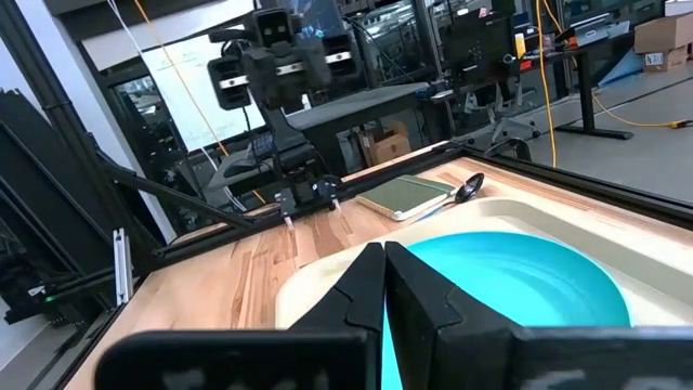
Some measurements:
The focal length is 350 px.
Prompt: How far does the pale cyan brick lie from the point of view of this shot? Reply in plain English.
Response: I don't see a pale cyan brick.

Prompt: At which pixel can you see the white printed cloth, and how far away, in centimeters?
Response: I can't see the white printed cloth here.

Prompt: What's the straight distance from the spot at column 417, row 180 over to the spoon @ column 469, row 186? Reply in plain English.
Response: 14.7 centimetres

